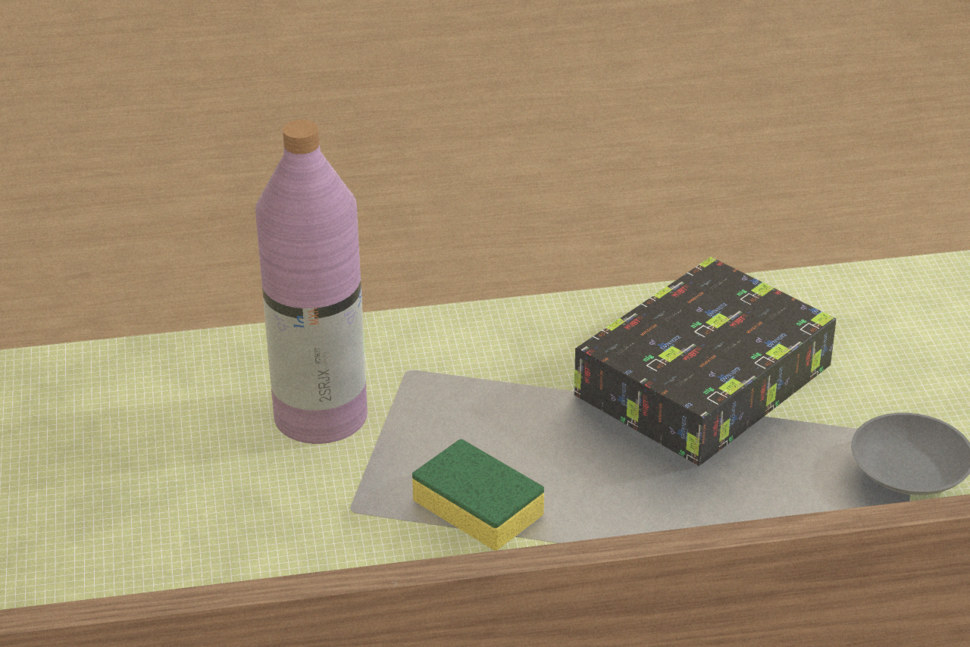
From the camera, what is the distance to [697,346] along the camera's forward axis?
185.9 centimetres

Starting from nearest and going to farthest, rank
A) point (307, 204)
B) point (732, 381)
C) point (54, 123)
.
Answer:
point (307, 204) → point (732, 381) → point (54, 123)

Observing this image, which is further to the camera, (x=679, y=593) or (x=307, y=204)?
(x=307, y=204)

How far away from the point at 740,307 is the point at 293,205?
0.465 meters

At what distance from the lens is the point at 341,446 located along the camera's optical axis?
183.7cm

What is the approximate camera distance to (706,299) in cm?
191.8

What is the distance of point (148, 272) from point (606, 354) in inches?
70.28

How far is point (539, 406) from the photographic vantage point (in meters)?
1.881

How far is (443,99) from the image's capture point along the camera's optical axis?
3.957 m

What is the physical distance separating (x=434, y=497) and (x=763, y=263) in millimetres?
1850

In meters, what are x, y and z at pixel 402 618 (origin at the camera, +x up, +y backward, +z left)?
(-0.168, -1.139, 0.047)

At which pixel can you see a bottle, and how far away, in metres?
(311, 293), 1.738 metres

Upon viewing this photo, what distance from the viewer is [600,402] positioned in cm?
187.0

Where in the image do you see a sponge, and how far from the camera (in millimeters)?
(478, 494), 1733 millimeters

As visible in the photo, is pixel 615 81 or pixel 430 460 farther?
pixel 615 81

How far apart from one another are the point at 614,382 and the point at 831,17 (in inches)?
100.53

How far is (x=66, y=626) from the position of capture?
1101 millimetres

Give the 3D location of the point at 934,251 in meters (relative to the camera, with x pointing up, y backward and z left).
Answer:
(0.128, -3.527, -0.793)

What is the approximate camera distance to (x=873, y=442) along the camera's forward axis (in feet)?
5.974
